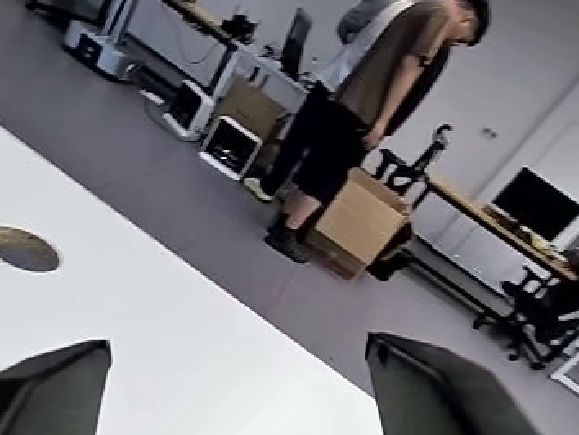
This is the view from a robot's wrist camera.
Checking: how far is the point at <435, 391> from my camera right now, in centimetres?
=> 7.1 centimetres
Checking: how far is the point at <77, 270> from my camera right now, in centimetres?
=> 35.2 centimetres
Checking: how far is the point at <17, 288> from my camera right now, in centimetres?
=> 30.5 centimetres
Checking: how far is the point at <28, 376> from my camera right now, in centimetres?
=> 6.9 centimetres
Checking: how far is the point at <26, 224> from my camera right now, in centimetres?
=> 36.2 centimetres
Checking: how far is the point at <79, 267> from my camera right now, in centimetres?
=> 35.6 centimetres
